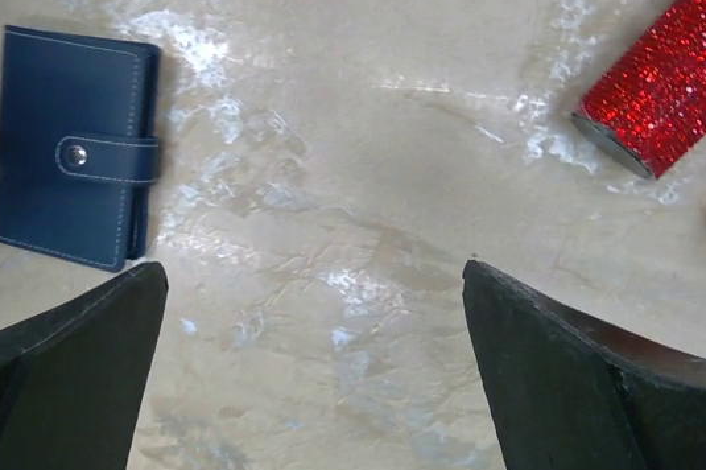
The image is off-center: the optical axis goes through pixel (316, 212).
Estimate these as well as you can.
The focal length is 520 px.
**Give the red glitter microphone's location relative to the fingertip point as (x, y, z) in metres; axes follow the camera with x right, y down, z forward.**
(0.114, -0.055, 0.019)

